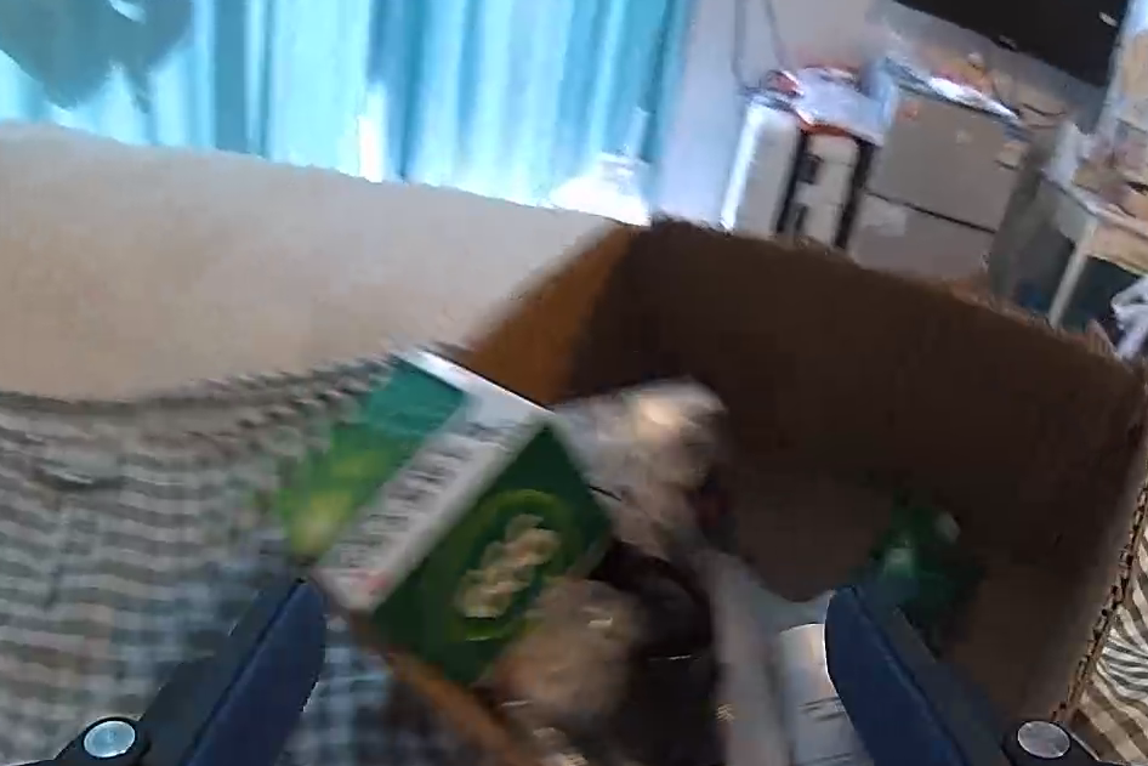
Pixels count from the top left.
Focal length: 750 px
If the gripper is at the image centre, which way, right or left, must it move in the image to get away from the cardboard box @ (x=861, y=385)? left
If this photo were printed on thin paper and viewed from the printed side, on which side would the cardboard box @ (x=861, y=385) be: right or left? right
